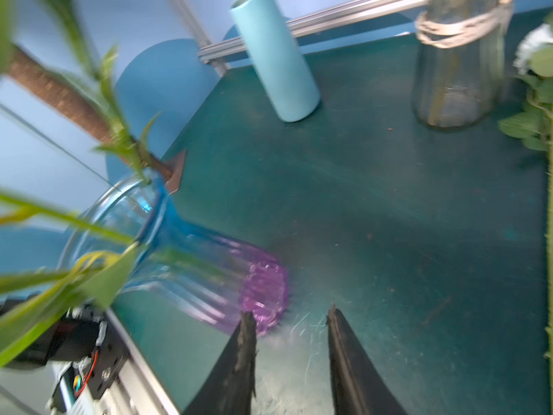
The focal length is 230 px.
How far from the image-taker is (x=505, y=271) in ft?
0.745

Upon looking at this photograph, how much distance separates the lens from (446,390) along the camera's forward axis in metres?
0.210

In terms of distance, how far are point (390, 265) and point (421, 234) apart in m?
0.053

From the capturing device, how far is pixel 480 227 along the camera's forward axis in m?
0.254

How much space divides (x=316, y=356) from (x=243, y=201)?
10.89 inches

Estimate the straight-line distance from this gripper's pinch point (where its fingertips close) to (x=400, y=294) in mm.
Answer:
218

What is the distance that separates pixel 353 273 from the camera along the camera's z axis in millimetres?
296

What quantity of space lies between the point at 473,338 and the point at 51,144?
2.824 ft

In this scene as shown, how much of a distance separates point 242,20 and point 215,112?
0.386m

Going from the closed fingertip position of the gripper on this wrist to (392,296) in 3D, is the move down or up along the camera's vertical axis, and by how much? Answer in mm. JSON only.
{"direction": "down", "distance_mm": 48}

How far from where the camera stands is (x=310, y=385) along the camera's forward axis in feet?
0.862

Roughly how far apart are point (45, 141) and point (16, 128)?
0.050m

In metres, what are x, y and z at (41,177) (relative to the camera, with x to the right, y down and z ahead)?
(-0.567, -0.068, 0.584)

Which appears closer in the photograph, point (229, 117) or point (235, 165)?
point (235, 165)

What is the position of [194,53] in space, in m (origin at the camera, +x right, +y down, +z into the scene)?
(-0.284, -0.504, 0.804)

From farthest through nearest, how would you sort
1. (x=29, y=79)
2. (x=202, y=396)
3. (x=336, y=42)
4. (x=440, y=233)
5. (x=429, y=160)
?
(x=336, y=42), (x=29, y=79), (x=429, y=160), (x=440, y=233), (x=202, y=396)

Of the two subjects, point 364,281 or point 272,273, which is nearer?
point 364,281

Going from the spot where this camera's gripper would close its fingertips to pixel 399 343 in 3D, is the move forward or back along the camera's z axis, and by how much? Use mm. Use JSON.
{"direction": "forward", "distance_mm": 144}

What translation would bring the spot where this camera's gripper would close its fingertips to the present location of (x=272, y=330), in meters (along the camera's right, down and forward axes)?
(-0.010, 0.103, 0.215)

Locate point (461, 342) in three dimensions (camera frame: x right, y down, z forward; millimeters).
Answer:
(177, 120, 219)

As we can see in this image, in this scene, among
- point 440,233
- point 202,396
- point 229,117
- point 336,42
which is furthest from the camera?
point 229,117

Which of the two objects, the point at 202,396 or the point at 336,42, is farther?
the point at 336,42

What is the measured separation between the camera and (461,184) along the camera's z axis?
0.934 ft

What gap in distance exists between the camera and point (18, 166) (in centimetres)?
55.5

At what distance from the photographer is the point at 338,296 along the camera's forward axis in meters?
0.292

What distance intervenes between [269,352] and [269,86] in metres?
0.408

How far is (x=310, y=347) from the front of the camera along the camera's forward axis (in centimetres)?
28.0
